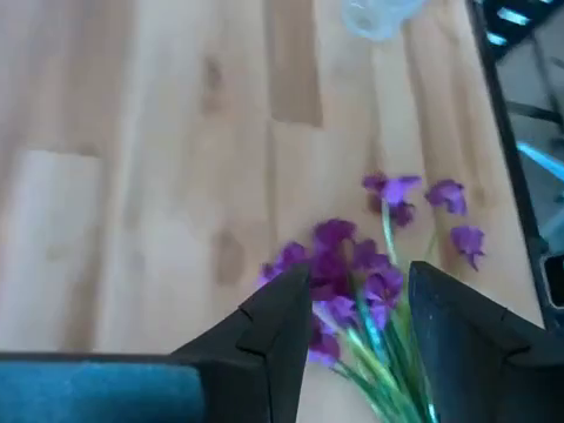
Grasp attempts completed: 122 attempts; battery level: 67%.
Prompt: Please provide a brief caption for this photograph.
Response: Gripper above purple flowers on a wooden surface

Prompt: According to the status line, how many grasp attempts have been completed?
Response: 122 attempts

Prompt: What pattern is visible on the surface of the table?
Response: The surface shows wood grain in strips of lighter and darker brown.

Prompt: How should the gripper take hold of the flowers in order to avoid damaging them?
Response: Gently, by the stems

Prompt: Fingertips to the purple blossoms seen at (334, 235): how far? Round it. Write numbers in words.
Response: thirteen centimetres

